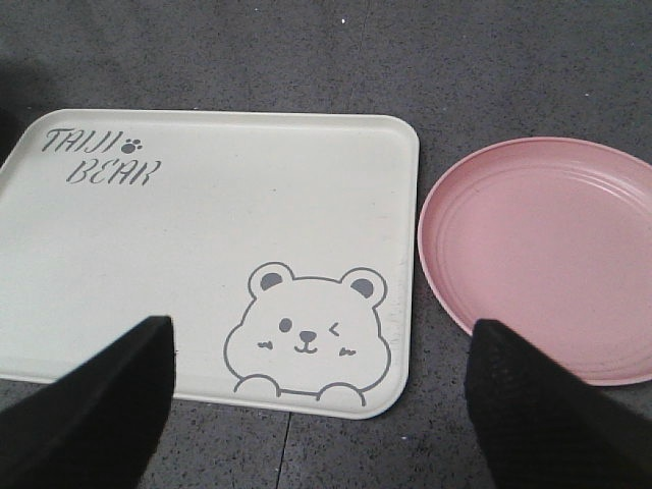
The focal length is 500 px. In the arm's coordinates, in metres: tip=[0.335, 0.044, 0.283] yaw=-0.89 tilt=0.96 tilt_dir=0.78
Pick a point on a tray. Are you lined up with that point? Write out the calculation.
Tray: pixel (259, 228)
Where the gripper would land if lowered vertically: (368, 482)
Gap right in the image ≈ -0.082 m
Gap up in the image ≈ 0.188 m
Image right, in the arm's axes = (cos(yaw), sin(yaw)) = (cos(-0.89), sin(-0.89)) = (0.629, -0.777)
Image up, in the arm's axes = (-sin(yaw), cos(yaw)) = (0.777, 0.629)
Move = gap right * image right + gap up * image up = -0.082 * (0.629, -0.777) + 0.188 * (0.777, 0.629) = (0.094, 0.182) m
Target = tip + move = (0.335, 0.044) + (0.094, 0.182) = (0.429, 0.226) m
Length of the move = sqrt(0.094^2 + 0.182^2) = 0.205 m
Lined up (within 0.02 m)? 0.205 >= 0.02, so no
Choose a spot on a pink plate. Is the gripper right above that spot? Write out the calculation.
Pink plate: pixel (535, 228)
Where the gripper would land if lowered vertically: (368, 482)
Gap right in the image ≈ 0.134 m
Gap up in the image ≈ 0.173 m
Image right, in the arm's axes = (cos(yaw), sin(yaw)) = (cos(-0.89), sin(-0.89)) = (0.629, -0.777)
Image up, in the arm's axes = (-sin(yaw), cos(yaw)) = (0.777, 0.629)
Move = gap right * image right + gap up * image up = 0.134 * (0.629, -0.777) + 0.173 * (0.777, 0.629) = (0.219, 0.005) m
Target = tip + move = (0.335, 0.044) + (0.219, 0.005) = (0.554, 0.049) m
Length of the move = sqrt(0.219^2 + 0.005^2) = 0.219 m
Lined up (within 0.02 m)? 0.219 >= 0.02, so no
